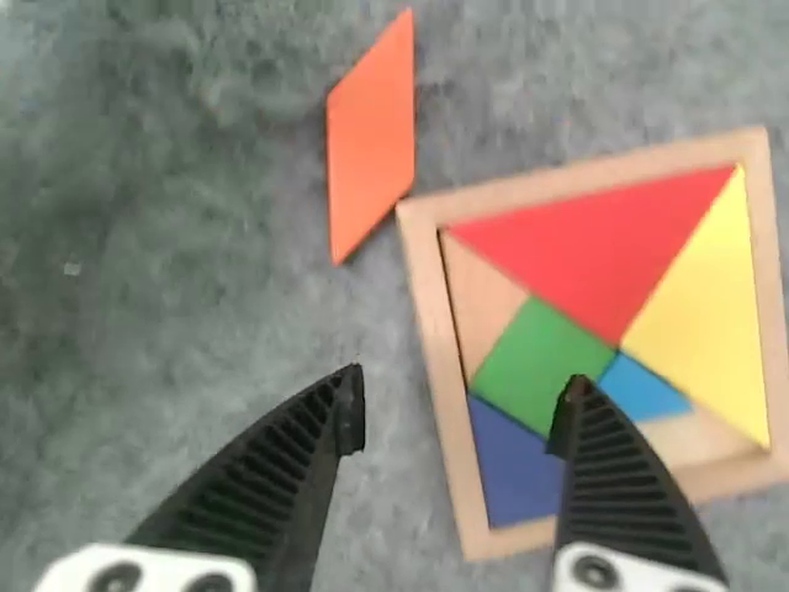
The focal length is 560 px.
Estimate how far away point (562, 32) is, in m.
0.187
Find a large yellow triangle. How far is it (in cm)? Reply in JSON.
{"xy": [694, 333], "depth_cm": 19.1}
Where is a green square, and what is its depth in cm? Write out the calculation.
Pixel: (540, 348)
Edges: (510, 416), (572, 323)
Size in pixels = √((572 − 510)² + (416 − 323)²) = 112 px
Actual size ≈ 3.8 cm
Distance = focal length × actual size / size in pixels = 560 × 3.8 / 112 = 19.0 cm
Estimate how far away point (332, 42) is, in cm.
17.6
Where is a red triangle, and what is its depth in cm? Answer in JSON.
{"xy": [593, 253], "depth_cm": 18.3}
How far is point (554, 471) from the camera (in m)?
0.195
